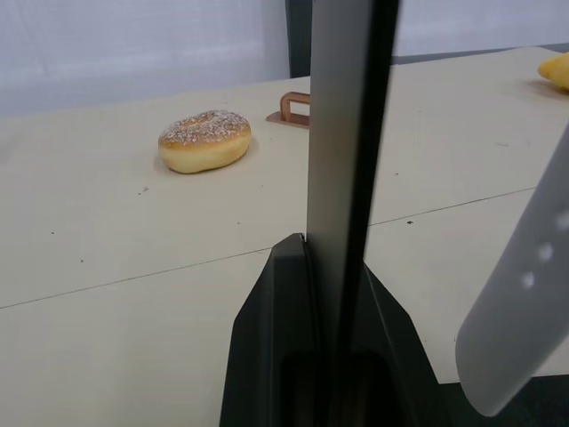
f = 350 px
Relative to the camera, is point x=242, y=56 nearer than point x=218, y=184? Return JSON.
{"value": false}
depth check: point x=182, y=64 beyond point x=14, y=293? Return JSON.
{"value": true}
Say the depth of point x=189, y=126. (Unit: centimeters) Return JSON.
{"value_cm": 33.3}
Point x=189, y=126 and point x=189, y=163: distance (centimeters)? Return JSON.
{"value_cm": 4.0}
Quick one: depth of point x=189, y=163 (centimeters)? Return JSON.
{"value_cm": 31.7}
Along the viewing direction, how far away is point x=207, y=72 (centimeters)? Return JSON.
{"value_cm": 71.3}
